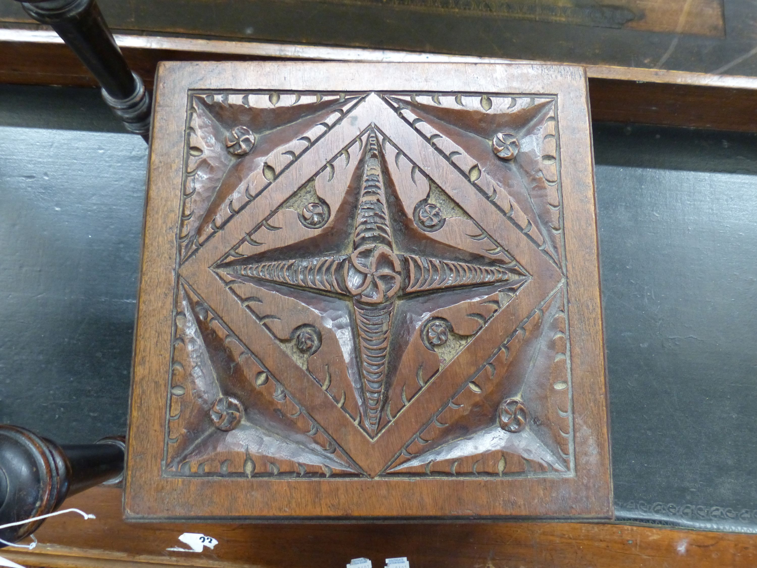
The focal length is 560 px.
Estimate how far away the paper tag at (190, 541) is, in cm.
47.7
